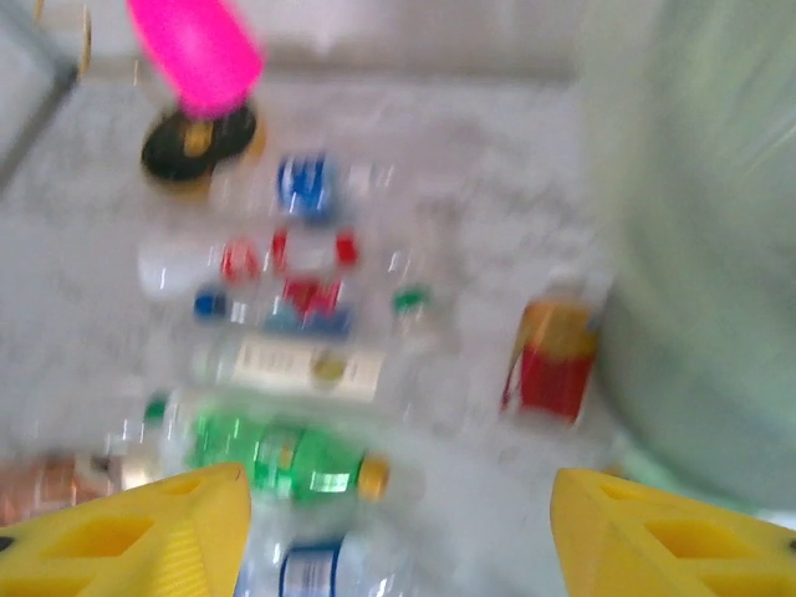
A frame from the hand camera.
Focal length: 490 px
Does the yellow cap at (x=374, y=472) fit in 10 millimeters of space side to side?
nope

What's the 3D distance the green bottle at (x=300, y=463) to the yellow cap at (x=374, y=472)?
54 millimeters

